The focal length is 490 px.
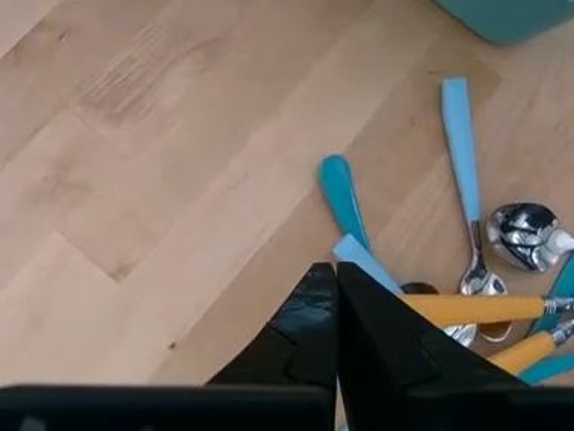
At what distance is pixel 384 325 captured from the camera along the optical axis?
75mm

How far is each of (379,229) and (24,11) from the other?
9.77 inches

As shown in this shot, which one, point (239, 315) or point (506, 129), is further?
point (506, 129)

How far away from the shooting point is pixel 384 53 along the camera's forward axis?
0.305 m

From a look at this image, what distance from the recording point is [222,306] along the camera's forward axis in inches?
10.97

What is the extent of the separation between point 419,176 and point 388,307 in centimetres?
22.9

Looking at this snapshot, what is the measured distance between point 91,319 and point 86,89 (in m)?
0.133

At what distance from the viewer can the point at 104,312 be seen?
272mm

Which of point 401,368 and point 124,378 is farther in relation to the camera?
point 124,378

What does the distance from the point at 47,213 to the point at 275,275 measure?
0.440 feet

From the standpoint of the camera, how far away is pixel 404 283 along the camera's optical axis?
0.951ft

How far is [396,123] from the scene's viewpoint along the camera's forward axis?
301 millimetres

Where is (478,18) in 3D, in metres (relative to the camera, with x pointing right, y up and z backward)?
(0.113, 0.117, -0.287)

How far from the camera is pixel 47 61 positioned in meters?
0.283

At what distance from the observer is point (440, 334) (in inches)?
2.84

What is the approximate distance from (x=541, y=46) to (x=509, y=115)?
0.177ft

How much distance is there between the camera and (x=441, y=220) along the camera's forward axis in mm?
297

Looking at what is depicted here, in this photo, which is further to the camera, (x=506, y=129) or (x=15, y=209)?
(x=506, y=129)

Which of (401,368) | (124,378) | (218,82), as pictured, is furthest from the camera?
(218,82)

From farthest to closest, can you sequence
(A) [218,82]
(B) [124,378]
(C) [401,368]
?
1. (A) [218,82]
2. (B) [124,378]
3. (C) [401,368]

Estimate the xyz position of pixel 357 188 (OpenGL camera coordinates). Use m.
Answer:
(0.042, 0.016, -0.294)

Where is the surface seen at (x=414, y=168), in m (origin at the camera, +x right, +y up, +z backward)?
(0.078, 0.029, -0.299)

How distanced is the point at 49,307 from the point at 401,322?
247mm
